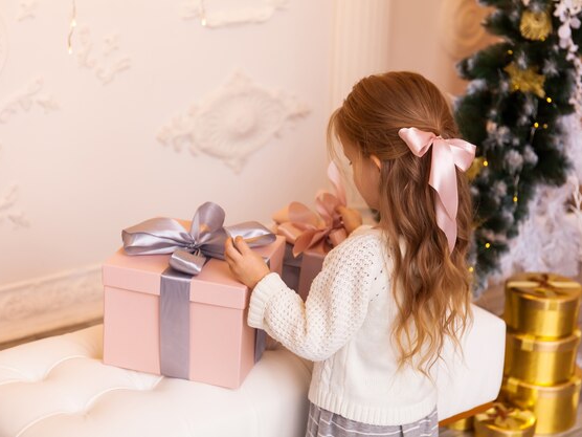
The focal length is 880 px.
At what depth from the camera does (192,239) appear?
190cm

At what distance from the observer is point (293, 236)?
2141 mm

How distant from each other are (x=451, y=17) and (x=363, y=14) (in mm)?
473

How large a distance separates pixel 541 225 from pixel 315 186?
971 mm

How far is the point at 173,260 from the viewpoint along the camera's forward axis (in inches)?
70.9

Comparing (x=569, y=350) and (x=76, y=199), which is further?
(x=76, y=199)

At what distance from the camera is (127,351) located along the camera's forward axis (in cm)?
188

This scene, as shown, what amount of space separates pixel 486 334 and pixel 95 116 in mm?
1556

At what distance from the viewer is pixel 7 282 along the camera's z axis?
3.01 m

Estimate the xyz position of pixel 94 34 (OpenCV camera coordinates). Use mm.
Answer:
(-654, -614, 2946)

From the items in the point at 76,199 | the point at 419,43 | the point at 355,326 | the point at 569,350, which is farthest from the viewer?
the point at 419,43

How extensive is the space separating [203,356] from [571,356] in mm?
1270

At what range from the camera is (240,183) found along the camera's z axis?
351 centimetres

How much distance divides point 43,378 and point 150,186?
4.82ft

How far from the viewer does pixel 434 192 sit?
1667 millimetres

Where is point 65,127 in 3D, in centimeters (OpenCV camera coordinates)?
(-76, -31, 296)

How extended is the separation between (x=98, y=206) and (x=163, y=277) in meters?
1.42

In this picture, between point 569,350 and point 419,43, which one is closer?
point 569,350

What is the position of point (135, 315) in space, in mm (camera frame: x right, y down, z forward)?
(-326, 204, 1853)

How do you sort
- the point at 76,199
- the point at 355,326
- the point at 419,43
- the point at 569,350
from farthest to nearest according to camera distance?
the point at 419,43 > the point at 76,199 > the point at 569,350 > the point at 355,326

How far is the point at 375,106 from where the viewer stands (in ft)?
5.47

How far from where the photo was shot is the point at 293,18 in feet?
11.3

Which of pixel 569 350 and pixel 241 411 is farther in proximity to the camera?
pixel 569 350
